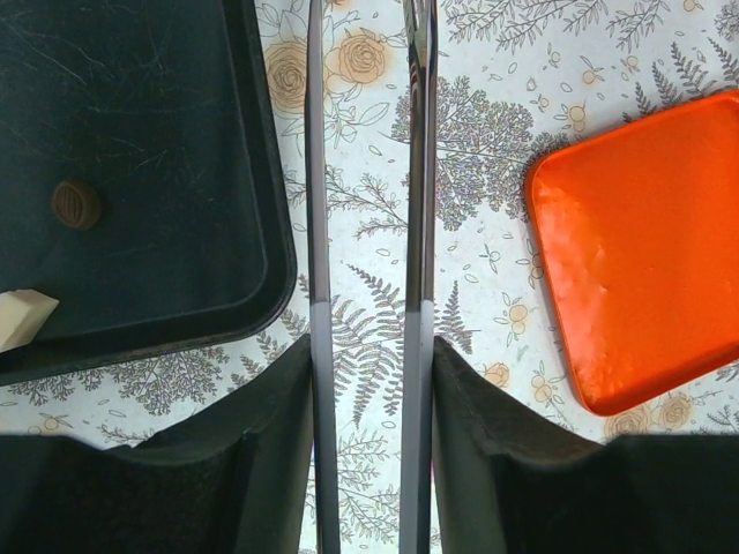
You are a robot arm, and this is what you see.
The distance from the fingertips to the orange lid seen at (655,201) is 27 cm.
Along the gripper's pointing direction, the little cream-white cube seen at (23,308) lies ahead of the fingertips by 6 cm.
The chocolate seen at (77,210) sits 18 cm from the gripper's fingertips.
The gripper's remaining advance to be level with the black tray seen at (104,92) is 15 cm.
